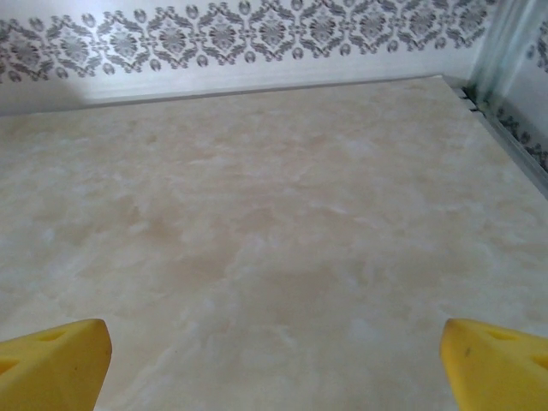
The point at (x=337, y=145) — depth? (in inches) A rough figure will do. The point at (x=337, y=145) sits about 14 inches away.
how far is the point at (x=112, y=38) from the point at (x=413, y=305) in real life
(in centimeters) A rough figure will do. Just about 43 centimeters.
